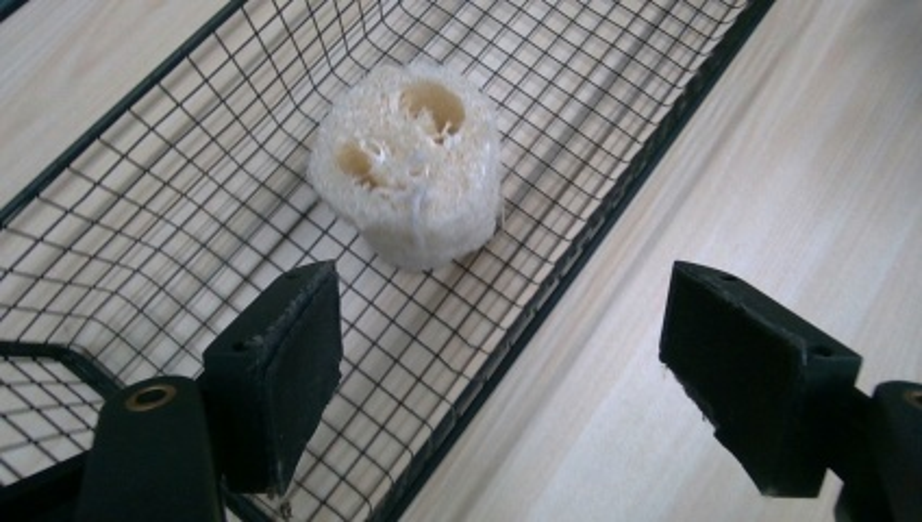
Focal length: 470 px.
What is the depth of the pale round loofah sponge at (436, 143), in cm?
14.9
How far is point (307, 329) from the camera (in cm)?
8.1
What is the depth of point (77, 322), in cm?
20.6
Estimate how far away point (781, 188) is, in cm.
23.9
